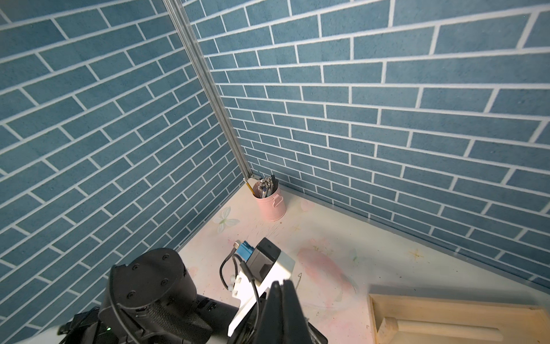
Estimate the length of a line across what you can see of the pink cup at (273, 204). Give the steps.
Real span ≈ 8.2 cm
Endpoints: (260, 210), (283, 201)
Span in pixels = sqrt((283 - 260)^2 + (210 - 201)^2) = 25 px
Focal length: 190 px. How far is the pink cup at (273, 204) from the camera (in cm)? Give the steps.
Depth = focal length * real span / span in pixels = 190 * 8.2 / 25 = 62.3 cm
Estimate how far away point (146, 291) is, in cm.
18.3
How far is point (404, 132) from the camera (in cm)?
39.5
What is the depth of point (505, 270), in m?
0.435
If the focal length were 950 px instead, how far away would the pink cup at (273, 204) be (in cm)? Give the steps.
Depth = focal length * real span / span in pixels = 950 * 8.2 / 25 = 311.6 cm
